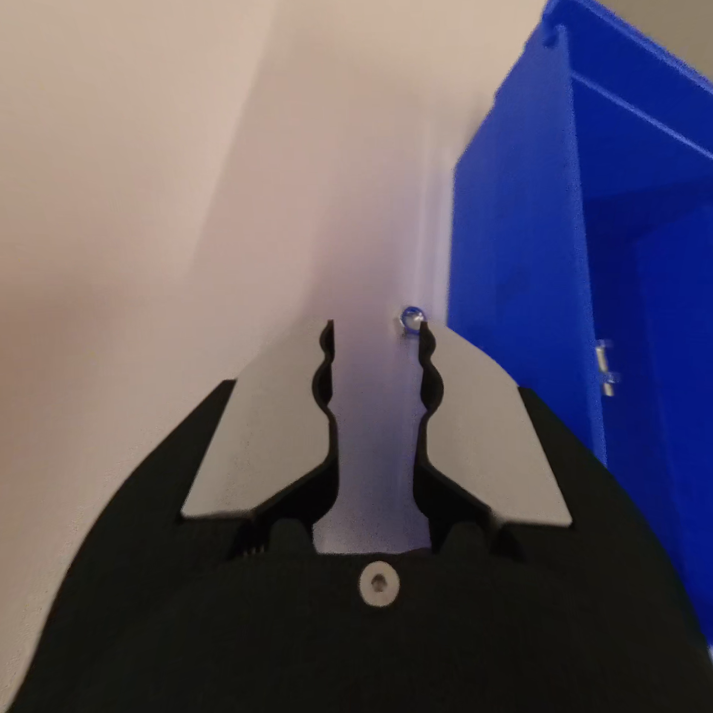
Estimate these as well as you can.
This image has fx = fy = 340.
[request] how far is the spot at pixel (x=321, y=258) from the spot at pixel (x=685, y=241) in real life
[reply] 27.6 cm
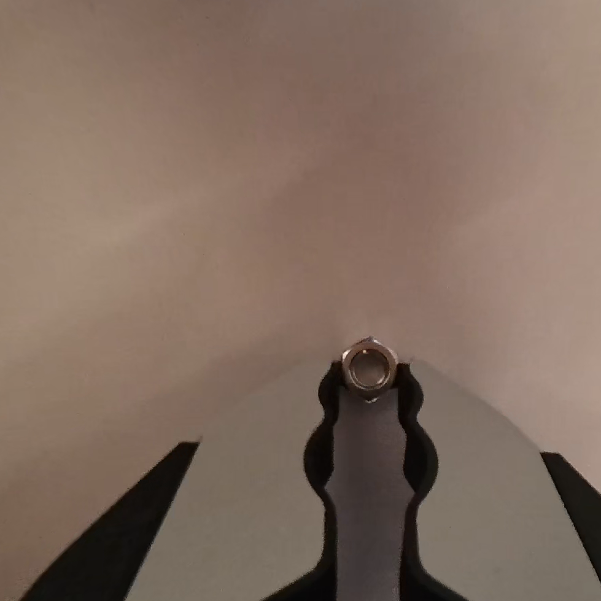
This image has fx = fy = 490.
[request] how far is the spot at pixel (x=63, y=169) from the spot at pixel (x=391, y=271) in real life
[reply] 10.1 cm
